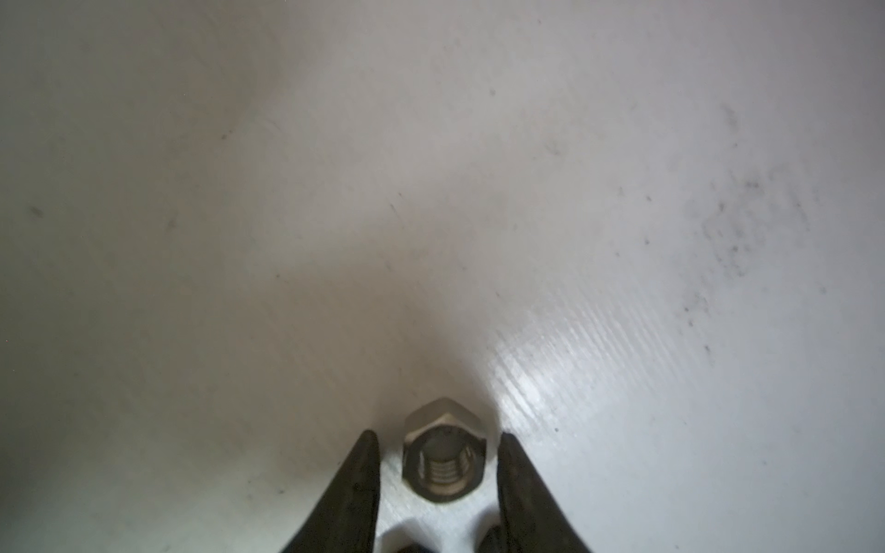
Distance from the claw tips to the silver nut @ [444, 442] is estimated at 0.005 meters.
